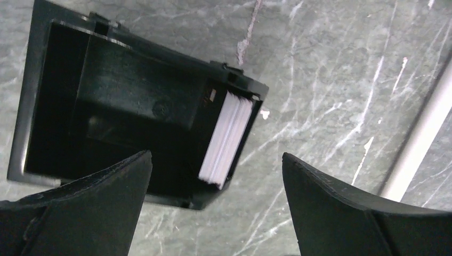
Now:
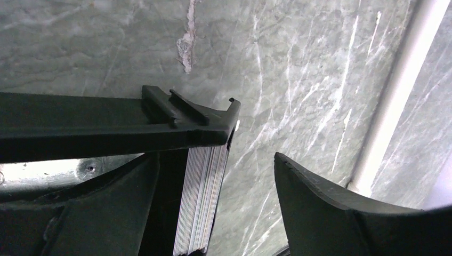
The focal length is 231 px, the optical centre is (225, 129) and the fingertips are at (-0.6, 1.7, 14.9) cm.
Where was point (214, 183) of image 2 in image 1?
[238, 128]
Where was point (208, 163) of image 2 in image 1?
[237, 111]
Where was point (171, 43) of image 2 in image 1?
[234, 43]
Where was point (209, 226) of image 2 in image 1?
[227, 167]
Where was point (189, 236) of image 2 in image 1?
[213, 167]
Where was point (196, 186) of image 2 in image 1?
[227, 123]
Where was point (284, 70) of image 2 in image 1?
[311, 83]
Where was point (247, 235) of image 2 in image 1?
[256, 221]
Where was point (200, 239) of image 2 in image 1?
[219, 175]
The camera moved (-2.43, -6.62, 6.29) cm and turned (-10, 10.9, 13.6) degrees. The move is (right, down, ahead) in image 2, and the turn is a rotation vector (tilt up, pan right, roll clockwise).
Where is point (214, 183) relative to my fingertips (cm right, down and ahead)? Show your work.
In image 1: (238, 128)
Lens distortion: small
With the camera's turn undone = (238, 128) rotated by (10, -10.9, -13.6) degrees = (189, 90)
Disparity in y = 90 - 183 = -93 px
Pixels from centre = 90 - 129 = -39 px
Depth = (focal length · move down - pixels from centre · move ahead) / disparity = (231 · (-6.62) - (-39) · 6.29) / (-93) = (-1529.22 - (-245.31)) / (-93) = -1283.91 / (-93) = 13.8 cm
Right of the camera = (x - centre x) · depth / focal length = (214 - 225) · 13.8 / 231 = -0.7 cm
Down from the camera = (y - centre y) · depth / focal length = (183 - 129) · 13.8 / 231 = 3.2 cm
From the fingertips = (right, down, depth) - fingertips = (-0.7, 3.2, 13.8) - (-0.6, 1.7, 14.9) = (-0.1, 1.5, -1.1) cm
Between the fingers? yes
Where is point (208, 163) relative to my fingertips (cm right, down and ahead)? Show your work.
In image 1: (237, 111)
Lens distortion: small
With the camera's turn undone = (237, 111) rotated by (10, -10.9, -13.6) degrees = (183, 72)
Disparity in y = 72 - 163 = -91 px
Pixels from centre = 72 - 129 = -57 px
Depth = (focal length · move down - pixels from centre · move ahead) / disparity = (231 · (-6.62) - (-57) · 6.29) / (-91) = (-1529.22 - (-358.53)) / (-91) = -1170.69 / (-91) = 12.9 cm
Right of the camera = (x - centre x) · depth / focal length = (208 - 225) · 12.9 / 231 = -0.9 cm
Down from the camera = (y - centre y) · depth / focal length = (163 - 129) · 12.9 / 231 = 1.9 cm
From the fingertips = (right, down, depth) - fingertips = (-0.9, 1.9, 12.9) - (-0.6, 1.7, 14.9) = (-0.3, 0.2, -2.0) cm
Between the fingers? maybe
